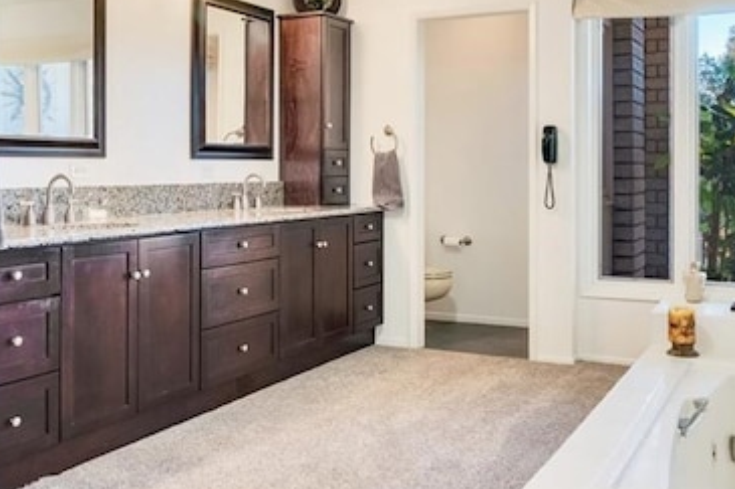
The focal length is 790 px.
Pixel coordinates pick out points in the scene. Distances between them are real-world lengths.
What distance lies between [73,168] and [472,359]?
8.24 ft

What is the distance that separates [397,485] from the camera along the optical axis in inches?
112

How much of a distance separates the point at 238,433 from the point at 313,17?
2.66 meters

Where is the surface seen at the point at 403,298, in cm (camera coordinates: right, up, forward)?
(24, -35, 517)

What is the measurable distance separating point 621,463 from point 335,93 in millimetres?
3298

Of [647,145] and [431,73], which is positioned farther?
[431,73]

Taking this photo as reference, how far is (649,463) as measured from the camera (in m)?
2.34

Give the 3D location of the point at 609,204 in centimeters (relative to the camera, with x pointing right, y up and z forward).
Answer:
(147, 25, 474)

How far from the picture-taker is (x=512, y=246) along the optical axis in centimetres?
589

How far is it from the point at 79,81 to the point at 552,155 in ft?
8.50

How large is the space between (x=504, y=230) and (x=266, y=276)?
7.92ft

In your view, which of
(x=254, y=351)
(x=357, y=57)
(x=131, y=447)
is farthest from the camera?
(x=357, y=57)

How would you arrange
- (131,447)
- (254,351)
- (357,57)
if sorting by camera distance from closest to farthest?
1. (131,447)
2. (254,351)
3. (357,57)

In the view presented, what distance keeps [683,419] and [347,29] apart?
332 cm

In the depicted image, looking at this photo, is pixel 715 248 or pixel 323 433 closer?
pixel 323 433

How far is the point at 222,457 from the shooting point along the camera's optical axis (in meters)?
3.17

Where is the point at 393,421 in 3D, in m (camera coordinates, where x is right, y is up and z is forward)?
(0.12, -0.79, 3.58)

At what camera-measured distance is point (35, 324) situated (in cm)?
288

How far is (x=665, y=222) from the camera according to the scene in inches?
180

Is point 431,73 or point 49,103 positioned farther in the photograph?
point 431,73

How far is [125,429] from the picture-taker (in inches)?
132

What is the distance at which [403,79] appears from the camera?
5035mm

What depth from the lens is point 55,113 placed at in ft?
11.8
